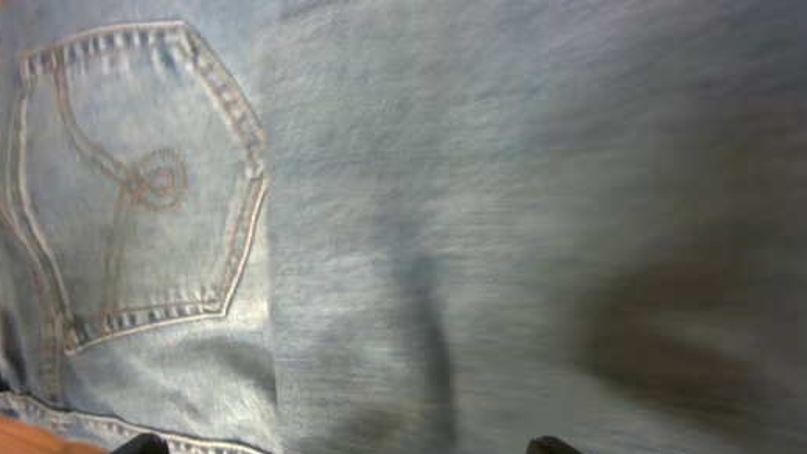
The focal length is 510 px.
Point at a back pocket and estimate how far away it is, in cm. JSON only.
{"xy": [137, 204], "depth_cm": 21.8}
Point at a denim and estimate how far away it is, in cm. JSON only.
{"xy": [227, 297], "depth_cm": 20.4}
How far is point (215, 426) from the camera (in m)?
0.227
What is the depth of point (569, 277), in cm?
12.4
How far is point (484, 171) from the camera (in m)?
0.127
